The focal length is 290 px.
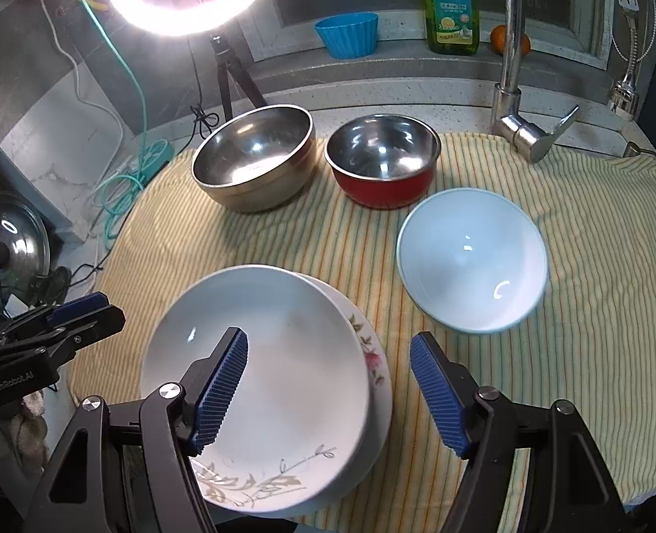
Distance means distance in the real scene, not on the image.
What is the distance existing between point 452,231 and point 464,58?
354mm

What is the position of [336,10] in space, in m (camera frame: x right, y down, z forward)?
(0.017, -0.496, 0.397)

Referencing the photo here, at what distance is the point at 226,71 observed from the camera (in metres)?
0.35

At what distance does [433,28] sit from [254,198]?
1.282 ft

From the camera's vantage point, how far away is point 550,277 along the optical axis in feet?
0.67

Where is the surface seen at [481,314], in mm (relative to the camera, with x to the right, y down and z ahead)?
(106, 33, 178)

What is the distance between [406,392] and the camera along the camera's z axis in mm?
197

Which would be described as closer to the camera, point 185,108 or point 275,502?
point 275,502

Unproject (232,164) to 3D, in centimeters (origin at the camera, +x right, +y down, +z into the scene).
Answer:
(-11.6, -12.4, 32.3)

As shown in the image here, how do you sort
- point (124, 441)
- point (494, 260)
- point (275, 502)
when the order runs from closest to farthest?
point (124, 441) → point (275, 502) → point (494, 260)

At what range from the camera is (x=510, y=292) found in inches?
6.91

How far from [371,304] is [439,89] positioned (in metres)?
0.39

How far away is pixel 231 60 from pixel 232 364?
426 millimetres

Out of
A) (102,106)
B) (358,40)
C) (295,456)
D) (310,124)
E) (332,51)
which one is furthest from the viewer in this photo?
(102,106)

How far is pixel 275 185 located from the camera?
0.26 metres

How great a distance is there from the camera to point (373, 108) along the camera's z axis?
17.33 inches

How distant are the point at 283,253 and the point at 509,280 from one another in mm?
205

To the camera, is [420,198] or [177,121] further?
[177,121]

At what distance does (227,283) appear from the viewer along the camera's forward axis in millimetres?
218

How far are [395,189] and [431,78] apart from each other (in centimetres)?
30.5

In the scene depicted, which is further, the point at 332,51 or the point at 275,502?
the point at 332,51

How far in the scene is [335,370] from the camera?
188 millimetres

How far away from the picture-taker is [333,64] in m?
0.40
